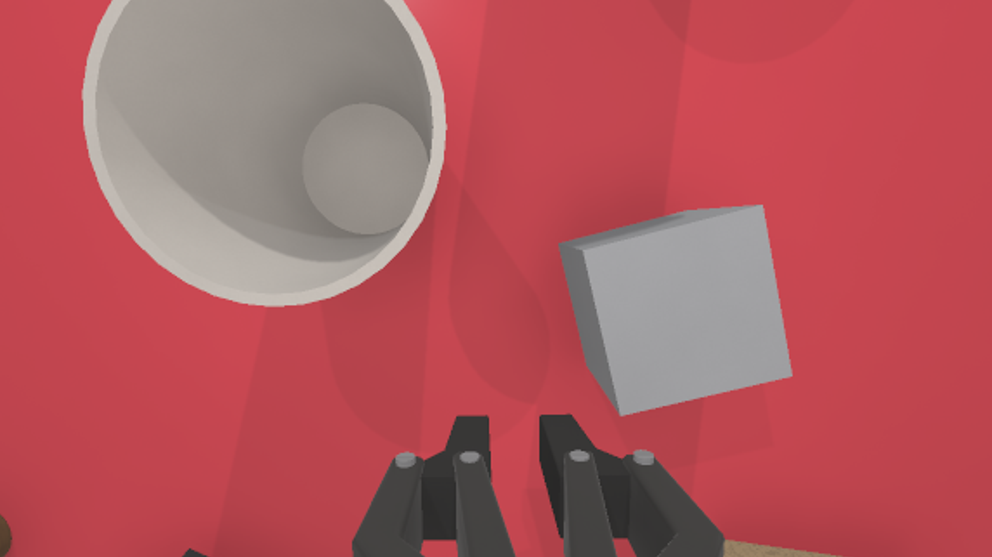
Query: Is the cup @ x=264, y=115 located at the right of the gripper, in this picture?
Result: No
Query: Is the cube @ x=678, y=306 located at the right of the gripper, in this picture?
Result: Yes
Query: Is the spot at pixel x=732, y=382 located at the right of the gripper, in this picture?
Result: Yes
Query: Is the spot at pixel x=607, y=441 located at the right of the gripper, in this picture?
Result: Yes
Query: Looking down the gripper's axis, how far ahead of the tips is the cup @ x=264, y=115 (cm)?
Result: Roughly 3.3 centimeters.
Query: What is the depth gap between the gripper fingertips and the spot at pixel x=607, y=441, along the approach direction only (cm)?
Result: Approx. 6.5 centimeters.
